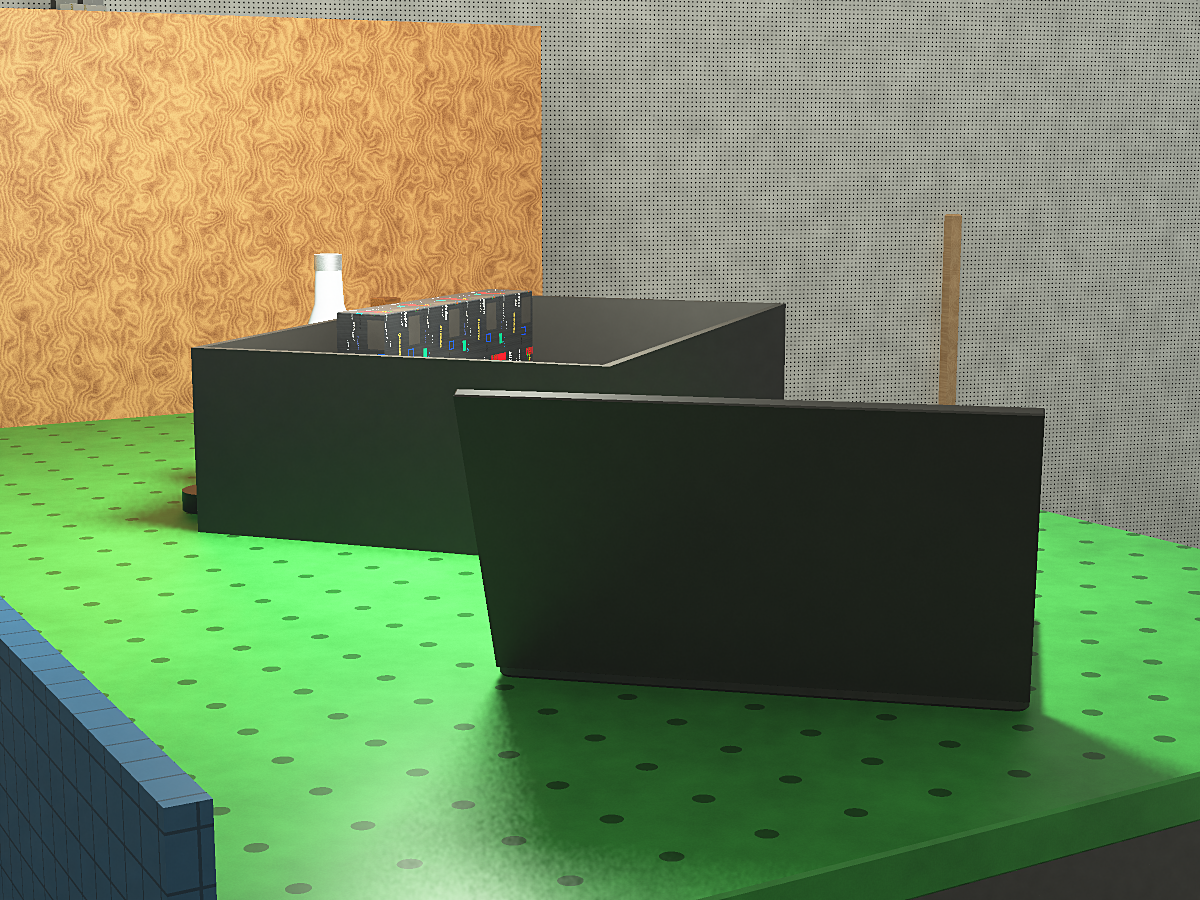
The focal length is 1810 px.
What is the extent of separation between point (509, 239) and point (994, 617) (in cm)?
156.0

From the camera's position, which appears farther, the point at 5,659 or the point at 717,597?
the point at 717,597

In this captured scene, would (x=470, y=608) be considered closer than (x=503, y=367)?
Yes

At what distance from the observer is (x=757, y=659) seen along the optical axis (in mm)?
1162

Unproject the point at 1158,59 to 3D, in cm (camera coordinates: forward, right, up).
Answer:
(463.4, 143.2, 100.1)

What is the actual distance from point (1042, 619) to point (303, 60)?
1.40 meters

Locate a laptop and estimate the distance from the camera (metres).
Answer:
(759, 543), 1.110 metres

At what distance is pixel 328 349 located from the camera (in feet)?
6.08

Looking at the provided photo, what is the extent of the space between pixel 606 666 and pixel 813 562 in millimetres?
168

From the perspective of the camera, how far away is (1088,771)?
1.03 meters

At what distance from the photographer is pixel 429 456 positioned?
156.4 cm

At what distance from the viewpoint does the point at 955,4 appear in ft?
14.62

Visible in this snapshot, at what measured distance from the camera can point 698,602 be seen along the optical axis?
114.6cm

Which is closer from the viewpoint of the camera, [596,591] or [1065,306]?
[596,591]

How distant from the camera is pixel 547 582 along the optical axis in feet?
3.81

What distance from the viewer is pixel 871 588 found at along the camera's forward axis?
111.2cm

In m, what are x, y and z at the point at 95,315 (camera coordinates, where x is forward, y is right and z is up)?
(2.283, -0.637, 0.170)

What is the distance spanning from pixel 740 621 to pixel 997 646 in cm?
16.0
